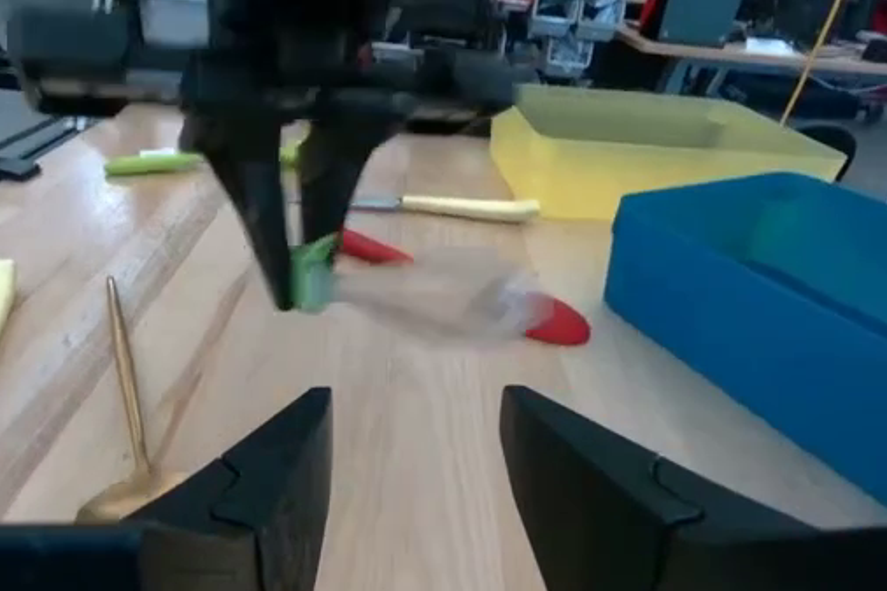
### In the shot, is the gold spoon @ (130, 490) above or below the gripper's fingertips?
below

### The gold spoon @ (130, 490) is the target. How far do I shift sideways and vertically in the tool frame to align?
103 millimetres to the left, then 91 millimetres down

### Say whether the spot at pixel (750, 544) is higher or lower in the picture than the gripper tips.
lower

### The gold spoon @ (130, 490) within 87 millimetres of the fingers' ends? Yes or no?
no

